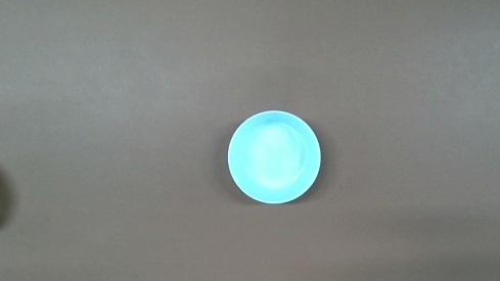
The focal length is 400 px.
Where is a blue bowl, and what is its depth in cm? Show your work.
Position in the image: (274, 151)
Endpoints: (274, 110), (274, 203)
Size in the image = 203 - 110 = 93 px
Actual size ~ 12.4 cm
Depth = focal length * actual size / size in the image = 400 * 12.4 / 93 = 53.3 cm
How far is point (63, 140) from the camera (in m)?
0.56
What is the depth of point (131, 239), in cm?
58.2
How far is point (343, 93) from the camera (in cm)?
54.0
